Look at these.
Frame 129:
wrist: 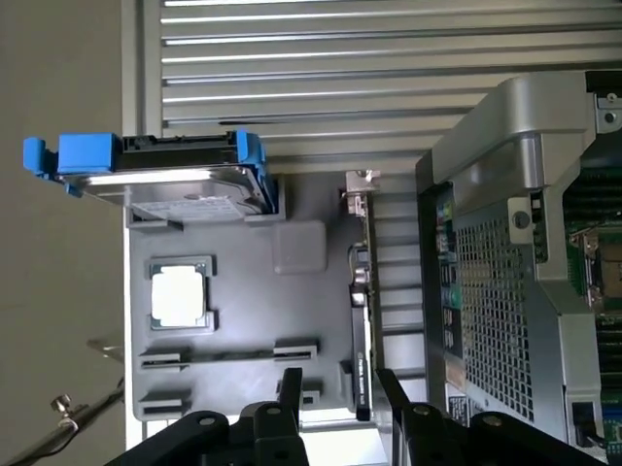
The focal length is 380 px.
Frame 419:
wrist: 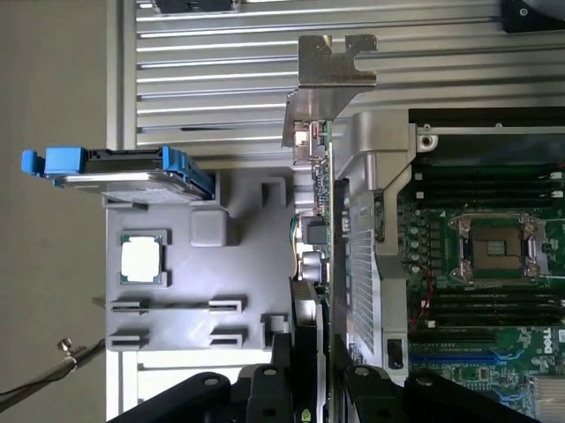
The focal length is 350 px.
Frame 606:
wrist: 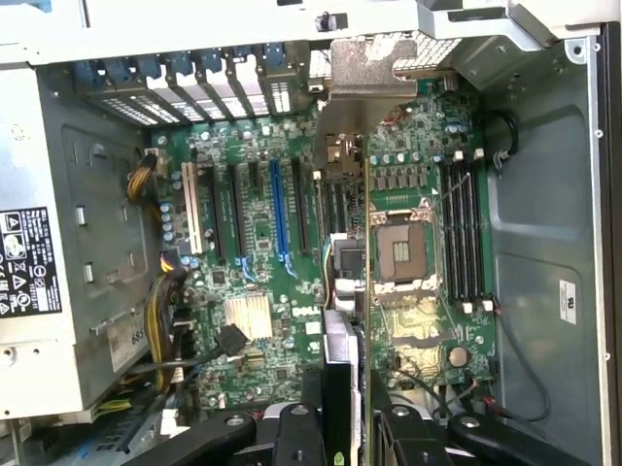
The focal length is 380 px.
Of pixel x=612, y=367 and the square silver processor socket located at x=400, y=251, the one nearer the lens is pixel x=612, y=367.
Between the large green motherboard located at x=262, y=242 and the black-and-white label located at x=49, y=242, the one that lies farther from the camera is the large green motherboard.
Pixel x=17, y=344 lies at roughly 23 cm from the camera.
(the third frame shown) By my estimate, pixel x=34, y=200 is 22 cm from the camera.
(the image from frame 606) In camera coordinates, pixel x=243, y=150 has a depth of 37 cm.
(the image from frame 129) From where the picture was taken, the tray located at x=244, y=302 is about 33 cm away.
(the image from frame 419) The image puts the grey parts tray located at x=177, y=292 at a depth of 39 cm.
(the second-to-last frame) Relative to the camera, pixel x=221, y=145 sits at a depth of 41 cm.
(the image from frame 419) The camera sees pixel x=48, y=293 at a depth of 130 cm.
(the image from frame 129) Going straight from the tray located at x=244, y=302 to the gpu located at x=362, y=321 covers 12 cm.
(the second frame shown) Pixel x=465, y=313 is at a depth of 37 cm.
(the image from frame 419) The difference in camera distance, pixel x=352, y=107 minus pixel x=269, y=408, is 33 cm.
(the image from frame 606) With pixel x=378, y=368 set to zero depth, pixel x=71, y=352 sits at -16 cm.
